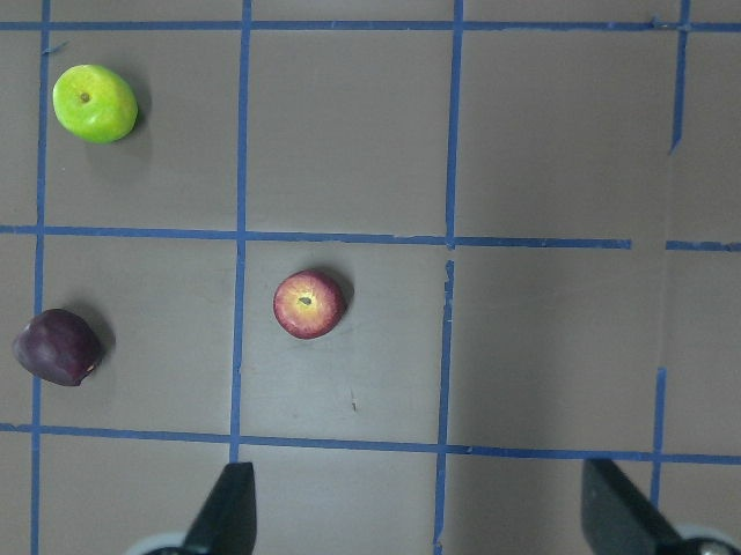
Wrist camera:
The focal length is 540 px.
**left/right distance from the fingertips to the red apple seen at column 309, row 305
Tell me briefly.**
81 millimeters left or so.

**Tell me the distance from the viewpoint to the red apple seen at column 309, row 305. Tell me briefly.**
552 millimeters from the camera.

